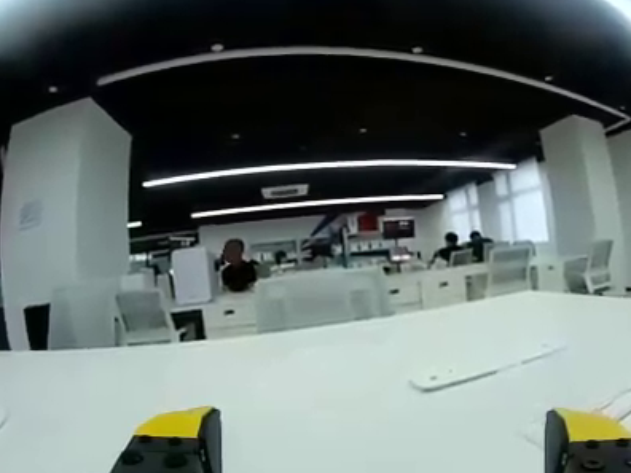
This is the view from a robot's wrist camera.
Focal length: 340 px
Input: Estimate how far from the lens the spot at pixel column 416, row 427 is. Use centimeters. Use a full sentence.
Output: The spot at pixel column 416, row 427 sits 32.2 cm from the camera.
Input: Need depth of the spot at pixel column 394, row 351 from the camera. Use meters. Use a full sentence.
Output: The z-distance from the camera to the spot at pixel column 394, row 351 is 0.700 m.
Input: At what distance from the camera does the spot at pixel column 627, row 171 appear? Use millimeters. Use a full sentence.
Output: The camera is separated from the spot at pixel column 627, row 171 by 3158 mm.
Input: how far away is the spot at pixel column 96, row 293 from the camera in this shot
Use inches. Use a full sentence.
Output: From the viewpoint of this photo, the spot at pixel column 96, row 293 is 93.1 in away.
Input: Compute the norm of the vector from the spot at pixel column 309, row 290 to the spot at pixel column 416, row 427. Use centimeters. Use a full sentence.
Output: The real-world distance between the spot at pixel column 309, row 290 and the spot at pixel column 416, row 427 is approximately 85.0 cm.
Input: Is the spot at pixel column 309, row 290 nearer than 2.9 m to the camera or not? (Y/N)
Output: Y
